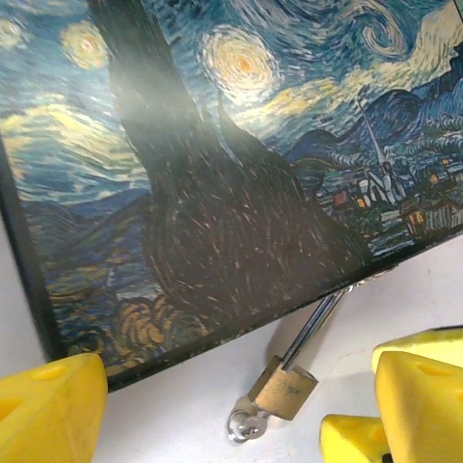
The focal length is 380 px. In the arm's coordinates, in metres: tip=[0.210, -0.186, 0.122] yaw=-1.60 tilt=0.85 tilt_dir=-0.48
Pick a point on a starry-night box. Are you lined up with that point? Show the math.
Starry-night box: pixel (215, 145)
Where the gripper would land, going straight down: (202, 363)
Offset right in the image: about 0.002 m
Offset up in the image: about 0.072 m
Image right, in the arm's axes = (cos(yaw), sin(yaw)) = (cos(-1.60), sin(-1.60)) = (-0.029, -1.000)
Image up, in the arm's axes = (-sin(yaw), cos(yaw)) = (1.000, -0.029)
Move = offset right * image right + offset up * image up = 0.002 * (-0.029, -1.000) + 0.072 * (1.000, -0.029) = (0.072, -0.004) m
New position = tip + move = (0.210, -0.186) + (0.072, -0.004) = (0.282, -0.190) m
Distance to move = sqrt(0.072^2 + (-0.004)^2) = 0.072 m
Lined up (within 0.02 m)? 0.072 >= 0.02, so no
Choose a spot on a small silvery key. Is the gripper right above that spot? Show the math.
Small silvery key: pixel (253, 422)
Where the gripper would land, going straight down: (202, 363)
Offset right in the image: about 0.059 m
Offset up in the image: about -0.037 m
Image right, in the arm's axes = (cos(yaw), sin(yaw)) = (cos(-1.60), sin(-1.60)) = (-0.029, -1.000)
Image up, in the arm's axes = (-sin(yaw), cos(yaw)) = (1.000, -0.029)
Move = offset right * image right + offset up * image up = 0.059 * (-0.029, -1.000) + (-0.037) * (1.000, -0.029) = (-0.039, -0.058) m
New position = tip + move = (0.210, -0.186) + (-0.039, -0.058) = (0.171, -0.244) m
Distance to move = sqrt((-0.039)^2 + (-0.058)^2) = 0.070 m
Lined up (within 0.02 m)? 0.070 >= 0.02, so no
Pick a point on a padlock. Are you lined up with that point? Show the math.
Padlock: pixel (284, 389)
Where the gripper would land, going straight down: (202, 363)
Offset right in the image: about 0.071 m
Offset up in the image: about -0.019 m
Image right, in the arm's axes = (cos(yaw), sin(yaw)) = (cos(-1.60), sin(-1.60)) = (-0.029, -1.000)
Image up, in the arm's axes = (-sin(yaw), cos(yaw)) = (1.000, -0.029)
Move = offset right * image right + offset up * image up = 0.071 * (-0.029, -1.000) + (-0.019) * (1.000, -0.029) = (-0.021, -0.070) m
New position = tip + move = (0.210, -0.186) + (-0.021, -0.070) = (0.189, -0.256) m
Distance to move = sqrt((-0.021)^2 + (-0.070)^2) = 0.073 m
Lined up (within 0.02 m)? 0.073 >= 0.02, so no
